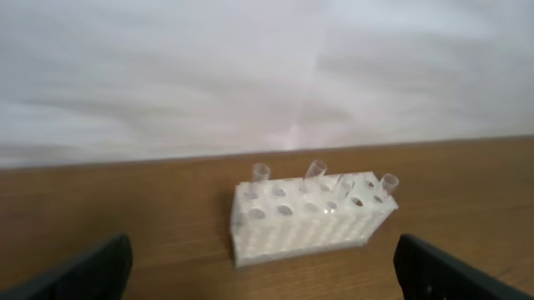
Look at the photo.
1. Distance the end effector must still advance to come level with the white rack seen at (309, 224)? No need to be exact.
16 cm
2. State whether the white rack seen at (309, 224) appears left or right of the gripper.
right
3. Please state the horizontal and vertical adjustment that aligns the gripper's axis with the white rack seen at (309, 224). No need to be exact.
right by 4 cm, down by 13 cm
